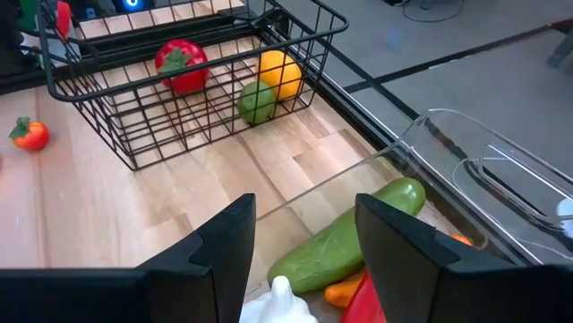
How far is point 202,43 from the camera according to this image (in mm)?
497

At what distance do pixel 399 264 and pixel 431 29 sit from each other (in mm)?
2961

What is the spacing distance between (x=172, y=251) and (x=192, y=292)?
0.70 inches

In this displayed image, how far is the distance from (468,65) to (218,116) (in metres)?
2.38

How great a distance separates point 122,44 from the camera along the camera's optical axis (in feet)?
1.54

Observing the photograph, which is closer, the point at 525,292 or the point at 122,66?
the point at 525,292

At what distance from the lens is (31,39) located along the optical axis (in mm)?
411

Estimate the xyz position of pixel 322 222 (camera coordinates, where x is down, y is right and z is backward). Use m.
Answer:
(0.064, 0.037, -0.290)

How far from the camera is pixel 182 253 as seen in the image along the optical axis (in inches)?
2.49

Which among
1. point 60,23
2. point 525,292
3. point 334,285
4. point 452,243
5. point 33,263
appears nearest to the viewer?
point 525,292

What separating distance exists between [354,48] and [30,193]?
7.355ft

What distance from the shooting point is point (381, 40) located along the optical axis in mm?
2313

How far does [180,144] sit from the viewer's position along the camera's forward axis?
350 mm

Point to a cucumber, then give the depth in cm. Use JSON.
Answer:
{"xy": [345, 237], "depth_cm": 23.2}

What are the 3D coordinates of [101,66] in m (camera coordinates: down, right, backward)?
(-0.138, -0.276, -0.434)

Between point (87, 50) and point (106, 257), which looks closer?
point (106, 257)

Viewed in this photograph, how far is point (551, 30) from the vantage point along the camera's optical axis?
262.8 centimetres

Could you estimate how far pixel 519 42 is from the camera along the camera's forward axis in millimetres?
2434
